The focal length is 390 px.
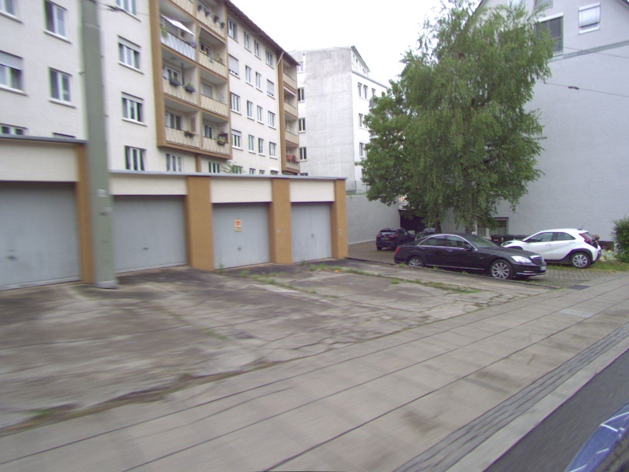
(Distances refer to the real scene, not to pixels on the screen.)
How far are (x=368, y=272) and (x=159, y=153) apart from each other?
53.0 ft

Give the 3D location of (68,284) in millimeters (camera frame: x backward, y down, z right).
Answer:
(-7825, 956, -5036)

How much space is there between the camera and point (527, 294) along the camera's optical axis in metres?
8.72

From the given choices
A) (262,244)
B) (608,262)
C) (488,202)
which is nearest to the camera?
(262,244)

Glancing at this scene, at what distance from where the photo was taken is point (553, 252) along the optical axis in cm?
1650

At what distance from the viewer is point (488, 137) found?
18916 mm

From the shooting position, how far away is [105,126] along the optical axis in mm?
7874

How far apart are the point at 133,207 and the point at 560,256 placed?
16.3m

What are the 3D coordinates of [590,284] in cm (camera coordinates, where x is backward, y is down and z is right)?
(-1075, 126, 737)

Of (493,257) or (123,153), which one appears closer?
(493,257)

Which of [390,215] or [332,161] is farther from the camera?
[332,161]

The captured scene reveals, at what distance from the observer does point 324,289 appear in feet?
29.4

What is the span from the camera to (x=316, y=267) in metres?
12.4

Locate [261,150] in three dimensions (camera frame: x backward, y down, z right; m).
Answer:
(-34.84, -7.38, -4.75)

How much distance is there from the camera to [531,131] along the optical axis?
1919cm

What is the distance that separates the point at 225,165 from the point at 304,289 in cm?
2205

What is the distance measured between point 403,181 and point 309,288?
53.0 feet

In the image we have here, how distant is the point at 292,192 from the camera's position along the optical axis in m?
14.5

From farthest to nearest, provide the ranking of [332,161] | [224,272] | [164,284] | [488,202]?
[332,161] → [488,202] → [224,272] → [164,284]

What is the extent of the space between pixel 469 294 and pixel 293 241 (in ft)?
26.0

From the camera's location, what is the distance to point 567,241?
638 inches

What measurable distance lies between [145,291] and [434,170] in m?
14.4

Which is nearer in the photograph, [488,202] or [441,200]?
[441,200]
